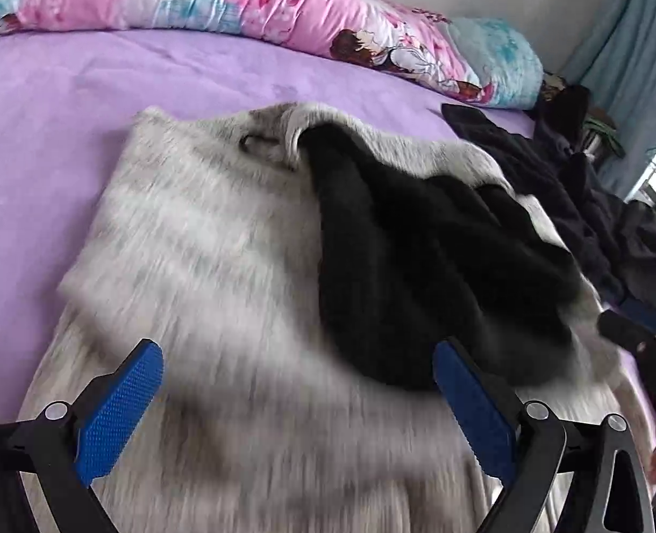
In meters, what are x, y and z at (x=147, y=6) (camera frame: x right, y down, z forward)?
(-0.381, -0.572, 0.477)

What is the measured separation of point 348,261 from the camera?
193mm

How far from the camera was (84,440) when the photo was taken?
0.053 m

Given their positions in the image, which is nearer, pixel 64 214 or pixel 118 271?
pixel 118 271

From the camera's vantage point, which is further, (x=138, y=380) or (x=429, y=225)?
(x=429, y=225)

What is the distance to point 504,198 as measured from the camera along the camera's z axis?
282mm

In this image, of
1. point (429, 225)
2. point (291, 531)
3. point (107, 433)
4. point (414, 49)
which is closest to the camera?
point (107, 433)

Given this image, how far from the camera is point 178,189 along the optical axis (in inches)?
8.58

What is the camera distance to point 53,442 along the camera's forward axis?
0.047 metres

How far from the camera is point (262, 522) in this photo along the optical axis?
0.118m

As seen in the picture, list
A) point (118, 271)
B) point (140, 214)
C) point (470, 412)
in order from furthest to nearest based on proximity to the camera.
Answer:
point (140, 214) → point (118, 271) → point (470, 412)

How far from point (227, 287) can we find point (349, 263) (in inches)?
2.78

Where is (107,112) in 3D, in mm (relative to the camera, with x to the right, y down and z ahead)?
(-259, -184, 300)

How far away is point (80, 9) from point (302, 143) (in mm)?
727

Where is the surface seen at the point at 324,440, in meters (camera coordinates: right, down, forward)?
(0.000, 0.076, 0.131)

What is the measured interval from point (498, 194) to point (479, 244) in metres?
0.122

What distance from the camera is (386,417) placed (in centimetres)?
14.4

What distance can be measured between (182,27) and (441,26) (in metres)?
0.777

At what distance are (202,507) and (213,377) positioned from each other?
6.5cm

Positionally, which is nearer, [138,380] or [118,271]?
[138,380]

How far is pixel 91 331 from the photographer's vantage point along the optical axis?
0.131m

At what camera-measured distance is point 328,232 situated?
0.695ft

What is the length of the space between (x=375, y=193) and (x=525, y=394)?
0.170 metres
